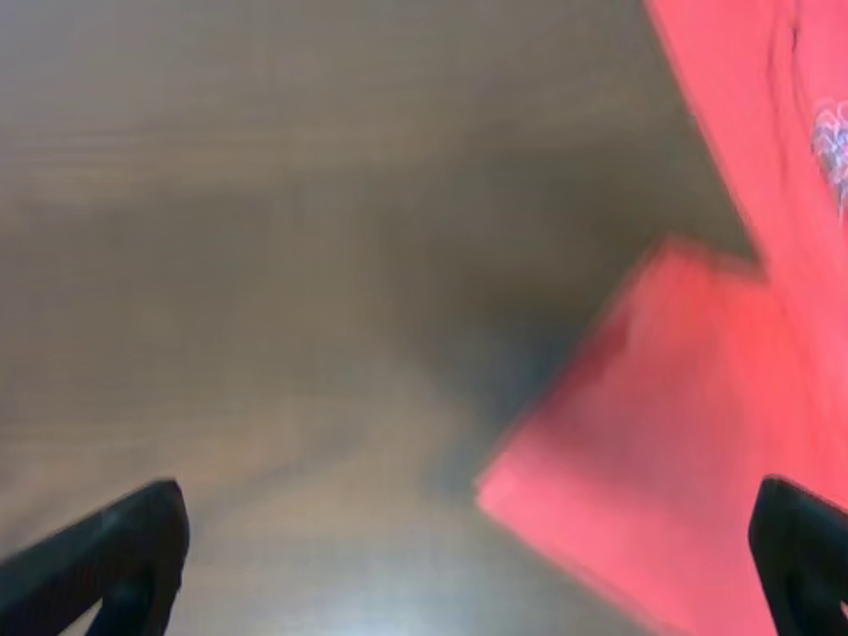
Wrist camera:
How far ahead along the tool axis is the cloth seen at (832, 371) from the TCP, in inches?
7.7
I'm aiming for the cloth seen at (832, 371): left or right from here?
right
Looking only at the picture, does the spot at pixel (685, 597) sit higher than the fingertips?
no
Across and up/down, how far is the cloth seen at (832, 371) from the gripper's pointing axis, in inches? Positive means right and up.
(7.7, -3.3)
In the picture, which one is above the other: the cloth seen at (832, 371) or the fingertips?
the cloth seen at (832, 371)
